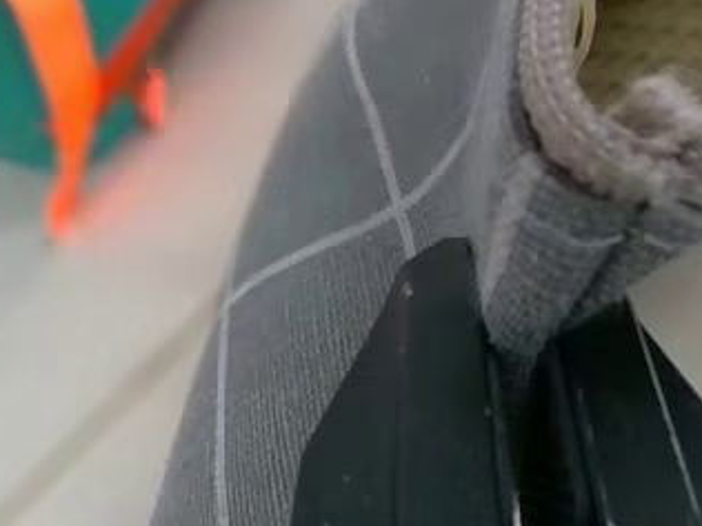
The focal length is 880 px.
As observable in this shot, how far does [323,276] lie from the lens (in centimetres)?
12.6

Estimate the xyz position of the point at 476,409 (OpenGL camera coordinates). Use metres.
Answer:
(0.009, -0.011, -0.063)

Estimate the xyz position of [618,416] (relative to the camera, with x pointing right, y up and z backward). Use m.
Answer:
(0.020, -0.011, -0.064)

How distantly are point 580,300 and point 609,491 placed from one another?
0.046 feet

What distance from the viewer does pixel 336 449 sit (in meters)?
0.063

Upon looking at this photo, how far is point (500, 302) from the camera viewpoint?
0.222 feet

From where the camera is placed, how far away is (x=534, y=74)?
6.0 centimetres

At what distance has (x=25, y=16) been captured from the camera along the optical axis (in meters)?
0.307

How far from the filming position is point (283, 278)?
13.3cm

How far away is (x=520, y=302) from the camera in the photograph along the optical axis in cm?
6.7

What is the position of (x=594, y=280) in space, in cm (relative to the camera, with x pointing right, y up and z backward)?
(1.8, -0.1, -6.4)

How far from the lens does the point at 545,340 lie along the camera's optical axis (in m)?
0.070

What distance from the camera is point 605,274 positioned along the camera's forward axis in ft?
0.206
